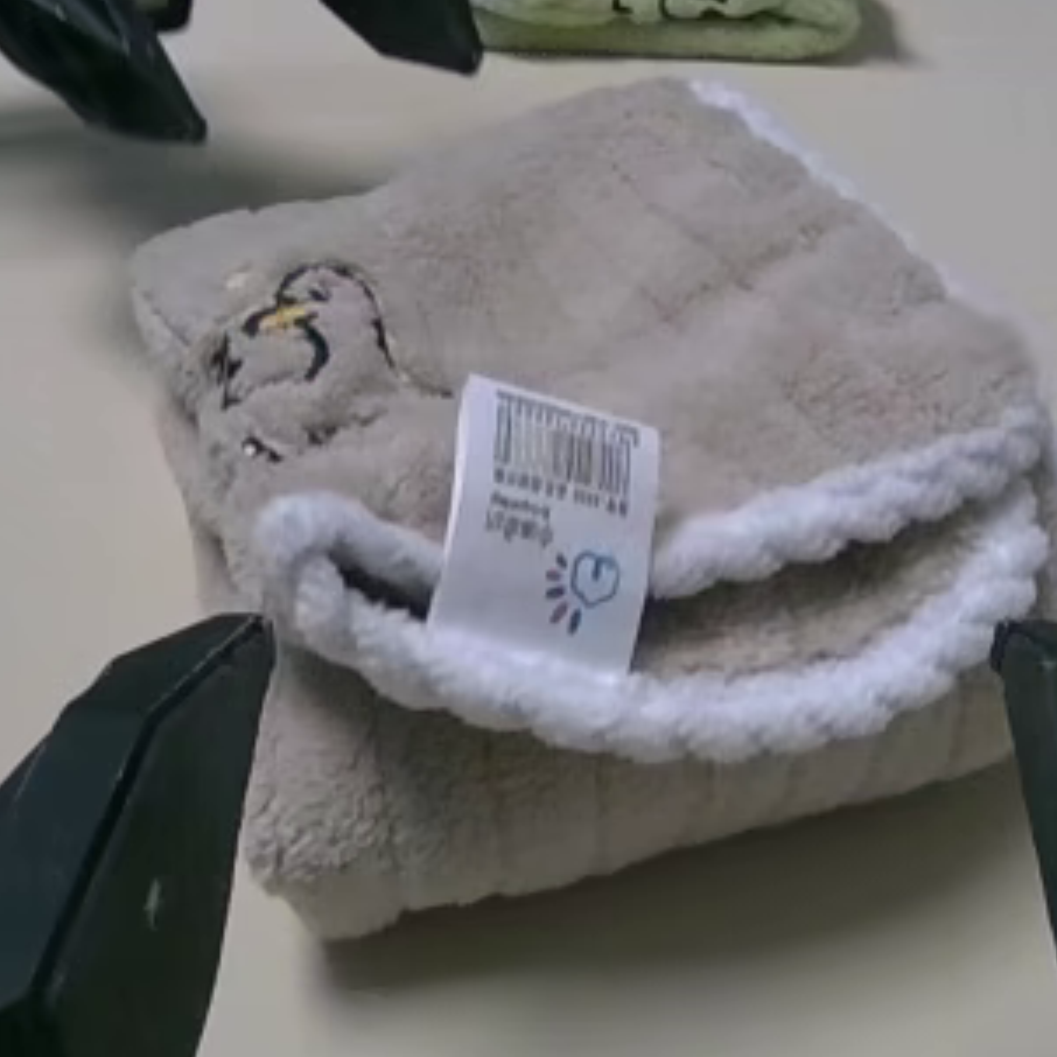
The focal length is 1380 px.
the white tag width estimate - 0.9 inches
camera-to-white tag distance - 6.3 inches
